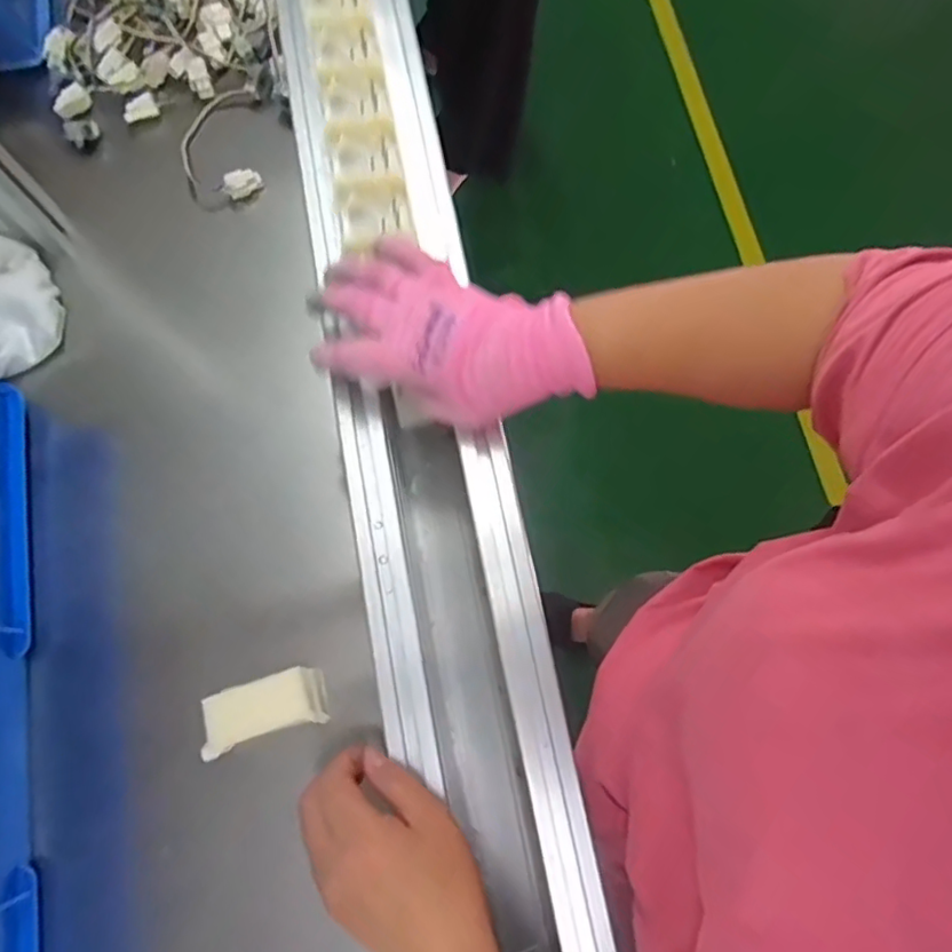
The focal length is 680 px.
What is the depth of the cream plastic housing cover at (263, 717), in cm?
48.1
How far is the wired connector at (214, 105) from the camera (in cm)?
64.9
